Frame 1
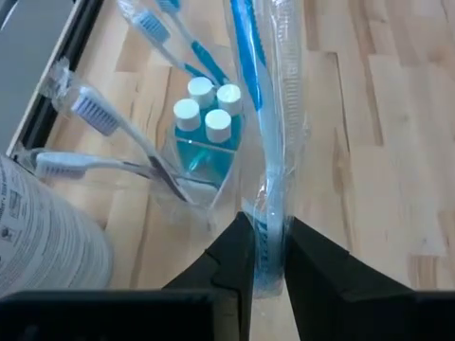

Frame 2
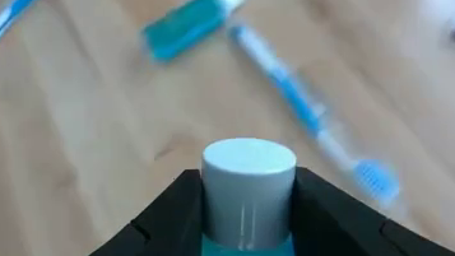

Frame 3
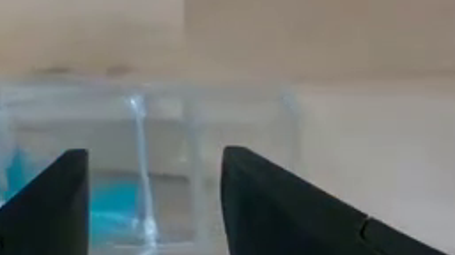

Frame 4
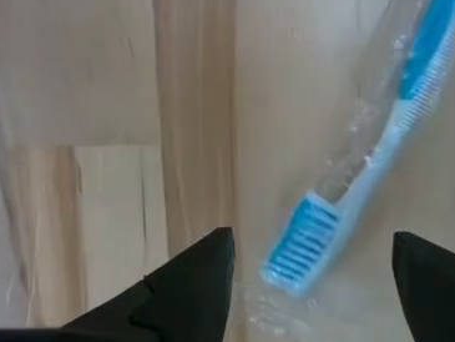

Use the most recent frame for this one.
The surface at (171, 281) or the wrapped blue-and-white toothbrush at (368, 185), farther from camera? The wrapped blue-and-white toothbrush at (368, 185) lies farther out.
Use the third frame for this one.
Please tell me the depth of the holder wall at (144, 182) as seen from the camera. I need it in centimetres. It's 22.1 cm away.
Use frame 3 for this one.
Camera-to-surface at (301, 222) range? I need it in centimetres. Looks like 8.2 cm.
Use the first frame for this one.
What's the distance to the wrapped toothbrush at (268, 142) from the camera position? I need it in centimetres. 9.5 cm or so.
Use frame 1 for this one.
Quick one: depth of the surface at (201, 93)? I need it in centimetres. Maybe 27.7 cm.
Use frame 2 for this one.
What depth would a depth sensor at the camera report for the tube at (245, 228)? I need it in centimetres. Roughly 9.8 cm from the viewpoint.
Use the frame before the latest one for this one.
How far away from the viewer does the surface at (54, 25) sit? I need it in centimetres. It's about 23.2 cm away.
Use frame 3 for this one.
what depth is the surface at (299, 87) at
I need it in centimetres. It's roughly 19.6 cm from the lens.
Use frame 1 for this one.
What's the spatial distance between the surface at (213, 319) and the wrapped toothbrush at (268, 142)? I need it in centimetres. Looks like 6.6 cm.
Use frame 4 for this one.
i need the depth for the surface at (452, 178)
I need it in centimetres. It's 11.4 cm away.
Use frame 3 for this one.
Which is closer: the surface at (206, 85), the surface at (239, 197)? The surface at (239, 197) is nearer the lens.
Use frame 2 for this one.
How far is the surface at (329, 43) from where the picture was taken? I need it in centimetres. The depth is 33.6 cm.
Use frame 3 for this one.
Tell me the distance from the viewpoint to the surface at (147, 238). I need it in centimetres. 22.2 cm from the camera.
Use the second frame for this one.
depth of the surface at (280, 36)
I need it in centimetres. It's 34.3 cm away.
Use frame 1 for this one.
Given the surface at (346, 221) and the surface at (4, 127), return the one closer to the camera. It looks like the surface at (346, 221) is nearer.
